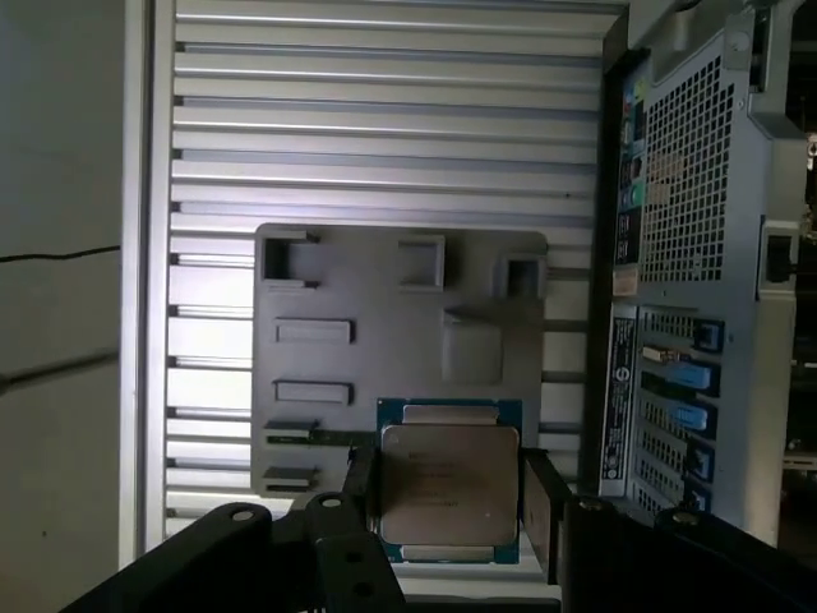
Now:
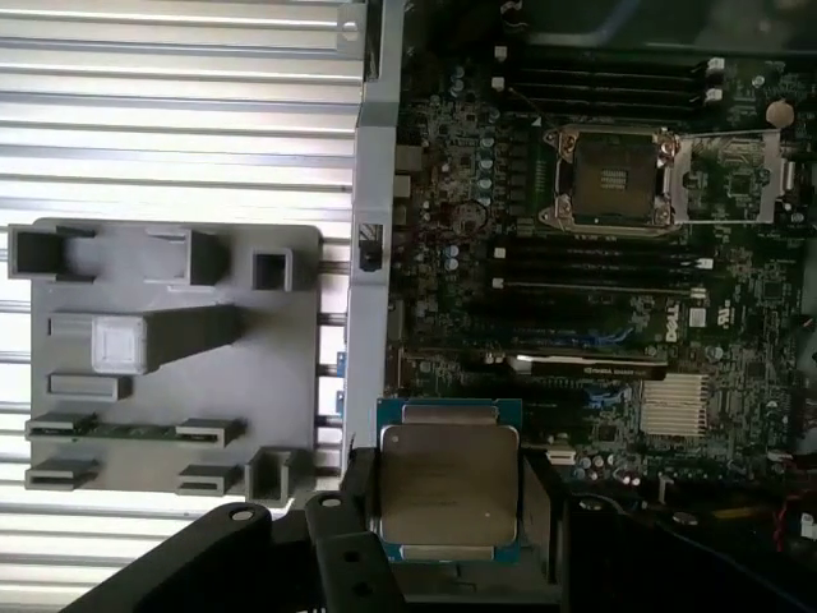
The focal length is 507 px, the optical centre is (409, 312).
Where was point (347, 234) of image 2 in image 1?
[575, 241]
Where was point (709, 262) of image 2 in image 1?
out of view
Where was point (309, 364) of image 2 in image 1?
[533, 370]
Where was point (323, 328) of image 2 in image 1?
[547, 335]
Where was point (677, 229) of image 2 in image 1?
out of view
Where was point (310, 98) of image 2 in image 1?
[540, 105]
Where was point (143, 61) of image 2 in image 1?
[371, 66]
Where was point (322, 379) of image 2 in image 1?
[544, 386]
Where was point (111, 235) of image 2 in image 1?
[338, 241]
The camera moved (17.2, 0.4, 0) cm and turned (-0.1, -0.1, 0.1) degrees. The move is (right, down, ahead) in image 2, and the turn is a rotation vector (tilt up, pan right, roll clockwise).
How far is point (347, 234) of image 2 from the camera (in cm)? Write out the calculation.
Same point in image 1: (575, 241)
Lens distortion: small
With the camera's turn undone = (575, 241) rotated by (0.1, 0.1, -0.1) degrees = (576, 240)
Disparity in x = 576 - 347 = 229 px
Pixels from centre = 576 - 409 = 167 px
Depth = (focal length * move right - pixels from centre * move ahead) / disparity = (507 * 17.2 - 167 * 0) / 229 = (8720.4 - 0) / 229 = 8720.4 / 229 = 38.1 cm
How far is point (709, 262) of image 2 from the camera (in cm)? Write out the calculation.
Same point in image 1: out of view, so can't triangulate
Depth by eye: about 34.4 cm
